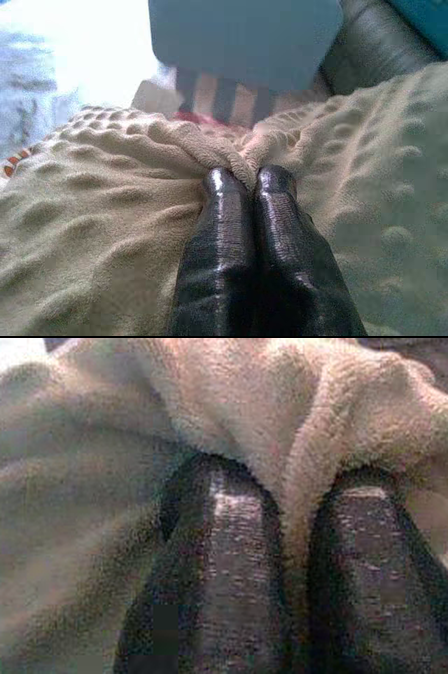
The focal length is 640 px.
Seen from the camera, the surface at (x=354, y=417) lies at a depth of 8.4 cm.
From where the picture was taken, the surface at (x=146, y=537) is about 10.6 cm away.
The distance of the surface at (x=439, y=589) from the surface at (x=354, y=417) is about 2.7 cm.
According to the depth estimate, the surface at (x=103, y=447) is 10.8 cm from the camera.
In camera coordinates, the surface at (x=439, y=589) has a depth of 6.6 cm.
